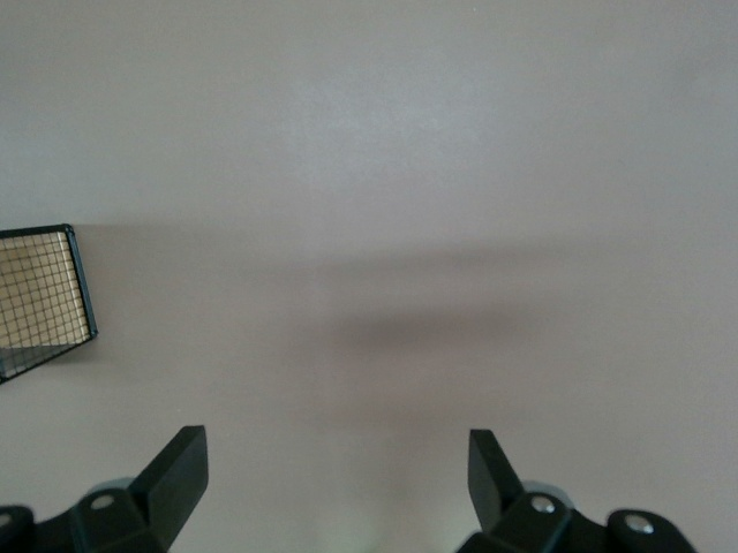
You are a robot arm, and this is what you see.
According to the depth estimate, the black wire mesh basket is 537 mm from the camera.
